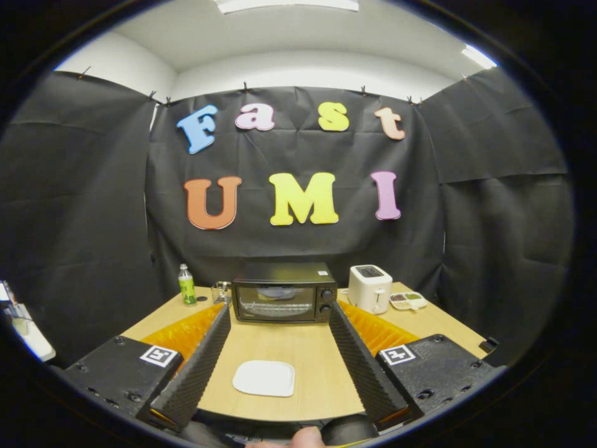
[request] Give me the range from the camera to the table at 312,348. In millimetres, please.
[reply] Somewhere near 471 millimetres.
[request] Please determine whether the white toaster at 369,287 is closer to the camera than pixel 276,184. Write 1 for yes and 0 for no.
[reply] 1
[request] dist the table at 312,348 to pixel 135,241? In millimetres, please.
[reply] They're about 1003 millimetres apart.
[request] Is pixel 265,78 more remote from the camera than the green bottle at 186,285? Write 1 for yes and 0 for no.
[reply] 1
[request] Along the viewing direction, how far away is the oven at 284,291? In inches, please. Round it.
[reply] That's 24 inches.
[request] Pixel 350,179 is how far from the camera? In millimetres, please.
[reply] I'd say 1062 millimetres.
